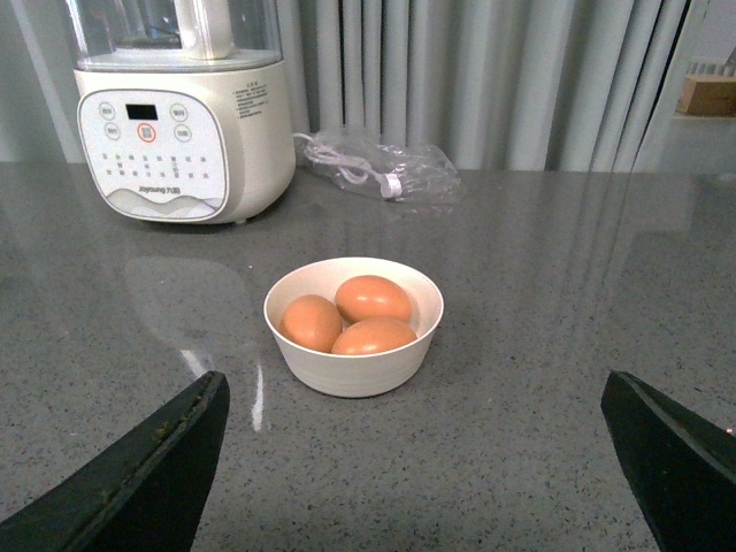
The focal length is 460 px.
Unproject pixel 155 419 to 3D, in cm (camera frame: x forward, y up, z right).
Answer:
(8.1, -2.4, -3.8)

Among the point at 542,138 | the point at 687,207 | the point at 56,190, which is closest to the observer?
the point at 687,207

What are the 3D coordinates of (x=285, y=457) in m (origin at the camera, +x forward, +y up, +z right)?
(0.254, -0.098, -0.046)

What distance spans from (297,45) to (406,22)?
0.498ft

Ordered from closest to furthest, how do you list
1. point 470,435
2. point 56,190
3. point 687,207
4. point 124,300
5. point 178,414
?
point 178,414 < point 470,435 < point 124,300 < point 687,207 < point 56,190

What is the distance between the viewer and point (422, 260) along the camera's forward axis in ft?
1.485

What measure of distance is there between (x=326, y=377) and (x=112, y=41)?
426mm

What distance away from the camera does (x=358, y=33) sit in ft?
2.031

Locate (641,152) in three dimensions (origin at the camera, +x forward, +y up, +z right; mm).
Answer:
(700, 200, 420)

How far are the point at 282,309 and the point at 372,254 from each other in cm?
17.0

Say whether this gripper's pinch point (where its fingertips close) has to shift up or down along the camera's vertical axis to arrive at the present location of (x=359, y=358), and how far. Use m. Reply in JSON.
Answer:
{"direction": "down", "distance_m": 0.020}

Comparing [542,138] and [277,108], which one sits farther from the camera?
[542,138]

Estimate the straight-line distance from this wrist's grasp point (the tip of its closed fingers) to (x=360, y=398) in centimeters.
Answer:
20.0

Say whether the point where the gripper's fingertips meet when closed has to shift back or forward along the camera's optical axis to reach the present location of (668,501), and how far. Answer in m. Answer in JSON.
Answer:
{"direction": "back", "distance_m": 0.019}

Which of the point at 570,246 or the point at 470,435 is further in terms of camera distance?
the point at 570,246

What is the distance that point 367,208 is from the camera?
1.845 feet

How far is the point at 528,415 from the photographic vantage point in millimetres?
281

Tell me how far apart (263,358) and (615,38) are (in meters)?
0.628

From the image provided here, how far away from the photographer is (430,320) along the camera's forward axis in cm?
31.1

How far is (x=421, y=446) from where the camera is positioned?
26.1cm

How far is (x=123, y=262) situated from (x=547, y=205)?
0.492m

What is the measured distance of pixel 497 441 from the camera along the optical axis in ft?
0.868

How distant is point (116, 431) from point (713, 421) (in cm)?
36.0

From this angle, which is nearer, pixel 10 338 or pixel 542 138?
pixel 10 338

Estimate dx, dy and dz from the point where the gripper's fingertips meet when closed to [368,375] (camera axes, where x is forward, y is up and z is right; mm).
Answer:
(170, -33, -8)

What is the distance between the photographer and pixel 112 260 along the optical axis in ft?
1.463

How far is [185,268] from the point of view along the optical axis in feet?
1.422
